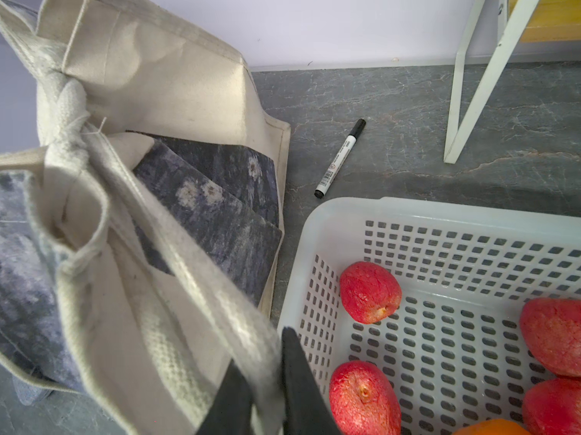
The orange-red fruit at (370,288) is approximately 5cm in width.
Seen from the camera, the orange-red fruit at (370,288) lies at a depth of 23cm.
As the crow flies, the black marker at (322,189) to the orange-red fruit at (370,288) is 15cm.
